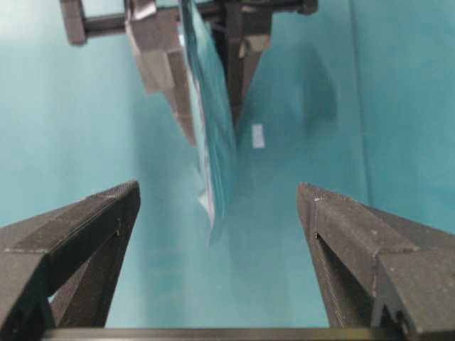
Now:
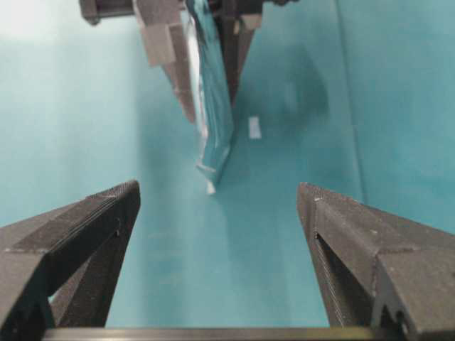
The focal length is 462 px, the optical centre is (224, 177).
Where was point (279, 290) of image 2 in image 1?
[280, 296]
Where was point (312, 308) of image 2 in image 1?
[313, 313]
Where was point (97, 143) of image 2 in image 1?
[92, 151]
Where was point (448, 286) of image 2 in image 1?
on the gripper
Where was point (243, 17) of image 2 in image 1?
[249, 39]
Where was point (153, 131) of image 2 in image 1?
[150, 137]
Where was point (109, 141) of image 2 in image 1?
[105, 147]
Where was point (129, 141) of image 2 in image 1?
[126, 148]
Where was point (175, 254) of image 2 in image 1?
[177, 264]
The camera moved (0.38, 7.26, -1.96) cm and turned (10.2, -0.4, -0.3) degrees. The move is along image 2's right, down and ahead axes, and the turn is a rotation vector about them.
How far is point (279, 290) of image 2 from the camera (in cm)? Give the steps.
Match in image 1: (280, 296)
Lens distortion: small
Without the rotation = (280, 296) rotated by (-10.2, 0.4, 0.3) degrees = (286, 389)
Shift in y = 389 − 290 = 99 px
Pixels from centre = 389 − 177 = 212 px
Depth = (focal length × move down − pixels from centre × move ahead) ÷ shift = (462 × 7.26 − 212 × (-1.96)) ÷ 99 = (3354.12 − (-415.52)) ÷ 99 = 3769.64 ÷ 99 = 38.1 cm
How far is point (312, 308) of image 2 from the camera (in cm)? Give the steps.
Match in image 1: (313, 313)
Lens distortion: small
Without the rotation = (313, 313) rotated by (-10.2, 0.4, 0.3) degrees = (322, 409)
Shift in y = 409 − 308 = 101 px
Pixels from centre = 409 − 177 = 232 px
Depth = (focal length × move down − pixels from centre × move ahead) ÷ shift = (462 × 7.26 − 232 × (-1.96)) ÷ 101 = (3354.12 − (-454.72)) ÷ 101 = 3808.84 ÷ 101 = 37.7 cm
